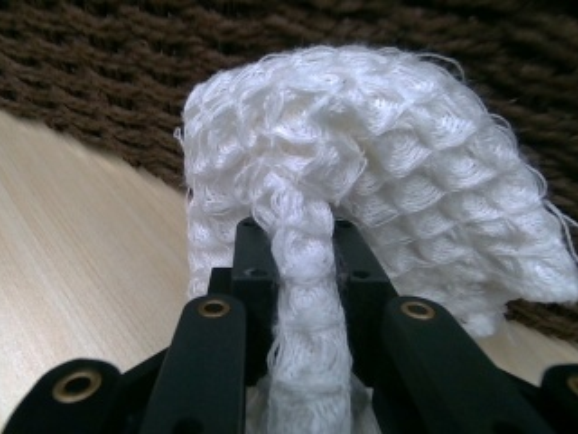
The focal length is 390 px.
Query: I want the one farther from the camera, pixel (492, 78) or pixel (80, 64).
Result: Pixel (80, 64).
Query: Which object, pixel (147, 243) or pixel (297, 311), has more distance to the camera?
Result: Pixel (147, 243).
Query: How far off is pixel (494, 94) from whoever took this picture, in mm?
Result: 96mm.
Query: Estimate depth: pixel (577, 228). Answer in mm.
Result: 99mm.
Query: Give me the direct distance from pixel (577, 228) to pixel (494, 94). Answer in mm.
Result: 38mm.
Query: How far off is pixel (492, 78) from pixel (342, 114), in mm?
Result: 38mm.
